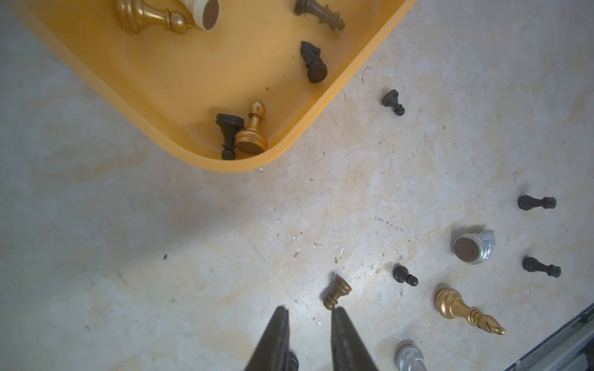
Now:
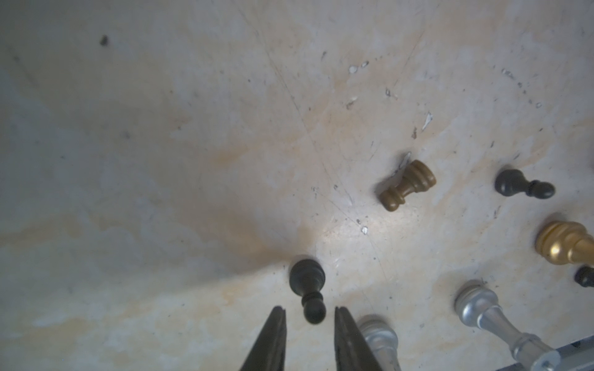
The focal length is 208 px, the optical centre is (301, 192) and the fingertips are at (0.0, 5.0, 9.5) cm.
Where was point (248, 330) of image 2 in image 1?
out of view
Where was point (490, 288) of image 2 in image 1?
[416, 344]
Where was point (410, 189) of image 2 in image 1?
[338, 295]
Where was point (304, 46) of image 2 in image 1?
[267, 234]
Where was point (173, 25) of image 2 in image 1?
[199, 240]
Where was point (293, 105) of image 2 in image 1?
[264, 262]
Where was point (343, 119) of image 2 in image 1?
[293, 263]
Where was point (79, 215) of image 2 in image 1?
[141, 355]
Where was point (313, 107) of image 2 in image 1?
[276, 261]
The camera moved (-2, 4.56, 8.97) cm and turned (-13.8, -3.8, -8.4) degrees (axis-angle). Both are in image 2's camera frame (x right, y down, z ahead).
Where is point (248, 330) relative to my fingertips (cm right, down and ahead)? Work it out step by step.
Same point in image 1: out of view, so can't triangulate
Estimated depth: about 12.5 cm
Right of the camera: about -3.2 cm
Down from the camera: about 7.8 cm
From the fingertips = (right, down, depth) - fingertips = (-3.2, 7.8, 12.5) - (0.0, 5.0, 9.5) = (-3.2, 2.8, 3.0) cm
If I closed now, would that point be between the fingertips? no
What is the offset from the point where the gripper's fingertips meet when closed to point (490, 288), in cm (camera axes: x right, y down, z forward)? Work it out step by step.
Same point in image 1: (416, 344)
Lens distortion: small
With the camera's turn undone = (416, 344) rotated by (13.8, 3.8, 8.4) degrees = (399, 295)
Parallax in x = 399 - 490 = -91 px
Pixels from centre = 399 - 301 = 98 px
Depth = (focal length * move right - pixels from centre * move ahead) / parallax = (208 * (-2) - 98 * 8.97) / (-91) = (-416 - 879.06) / (-91) = -1295.06 / (-91) = 14.2 cm
Right of the camera: about 12.9 cm
Down from the camera: about 6.2 cm
From the fingertips = (right, down, depth) - fingertips = (12.9, 6.2, 14.2) - (0.0, 5.0, 9.5) = (12.9, 1.2, 4.7) cm
If I closed now, would that point be between the fingertips? no
